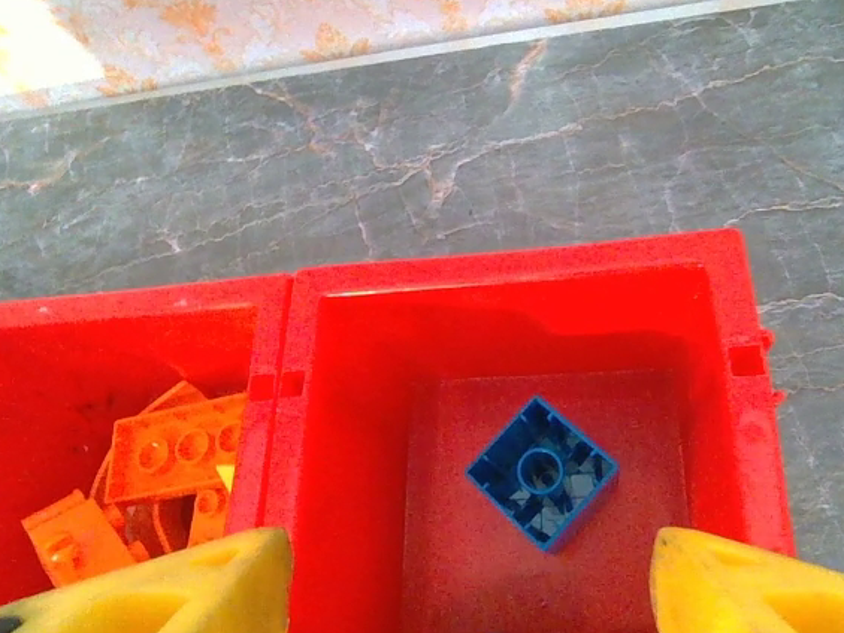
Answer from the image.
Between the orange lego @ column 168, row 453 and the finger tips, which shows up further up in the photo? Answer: the orange lego @ column 168, row 453
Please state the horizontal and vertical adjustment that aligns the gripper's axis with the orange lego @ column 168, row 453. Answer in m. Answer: 0.109 m to the left, 0.057 m down
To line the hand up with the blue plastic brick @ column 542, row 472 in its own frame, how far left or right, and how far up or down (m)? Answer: 0.022 m to the right, 0.043 m down
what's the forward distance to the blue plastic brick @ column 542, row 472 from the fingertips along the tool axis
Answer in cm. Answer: roughly 7.5 cm
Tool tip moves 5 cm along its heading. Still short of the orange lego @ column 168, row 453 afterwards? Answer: yes
